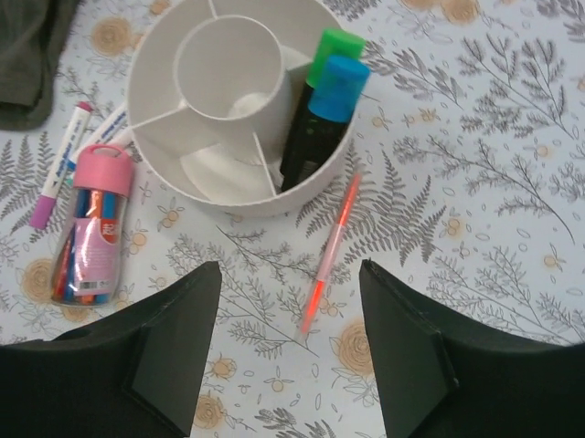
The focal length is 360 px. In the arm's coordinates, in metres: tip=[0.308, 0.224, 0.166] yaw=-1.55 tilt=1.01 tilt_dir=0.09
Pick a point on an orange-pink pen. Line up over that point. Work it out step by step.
Orange-pink pen: at (332, 250)
Where the gripper would land: (311, 270)
Error right in the image ≈ 0.016 m
Error up in the image ≈ 0.017 m
Image right, in the arm's axes = (cos(yaw), sin(yaw)) = (cos(-1.55), sin(-1.55)) = (0.021, -1.000)
Image up, in the arm's axes = (-sin(yaw), cos(yaw)) = (1.000, 0.021)
Move = error right × image right + error up × image up = 0.016 × (0.021, -1.000) + 0.017 × (1.000, 0.021) = (0.017, -0.016) m
Goal = tip + move = (0.308, 0.224) + (0.017, -0.016) = (0.325, 0.208) m
Length of the move = √(0.017² + (-0.016)²) = 0.023 m
Lined up to begin with (within 0.02 m)? 0.023 ≥ 0.02, so no
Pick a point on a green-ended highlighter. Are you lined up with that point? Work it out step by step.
Green-ended highlighter: at (323, 64)
Where the gripper would land: (311, 270)
Error right in the image ≈ 0.012 m
Error up in the image ≈ 0.119 m
Image right, in the arm's axes = (cos(yaw), sin(yaw)) = (cos(-1.55), sin(-1.55)) = (0.021, -1.000)
Image up, in the arm's axes = (-sin(yaw), cos(yaw)) = (1.000, 0.021)
Move = error right × image right + error up × image up = 0.012 × (0.021, -1.000) + 0.119 × (1.000, 0.021) = (0.119, -0.010) m
Goal = tip + move = (0.308, 0.224) + (0.119, -0.010) = (0.427, 0.214) m
Length of the move = √(0.119² + (-0.010)²) = 0.119 m
Lined up (within 0.02 m)? 0.119 ≥ 0.02, so no
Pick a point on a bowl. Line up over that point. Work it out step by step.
Bowl: at (228, 196)
Where the gripper would land: (311, 270)
Error right in the image ≈ -0.066 m
Error up in the image ≈ 0.059 m
Image right, in the arm's axes = (cos(yaw), sin(yaw)) = (cos(-1.55), sin(-1.55)) = (0.021, -1.000)
Image up, in the arm's axes = (-sin(yaw), cos(yaw)) = (1.000, 0.021)
Move = error right × image right + error up × image up = -0.066 × (0.021, -1.000) + 0.059 × (1.000, 0.021) = (0.058, 0.067) m
Goal = tip + move = (0.308, 0.224) + (0.058, 0.067) = (0.366, 0.291) m
Length of the move = √(0.058² + 0.067²) = 0.089 m
Lined up to begin with (within 0.02 m)? 0.089 ≥ 0.02, so no
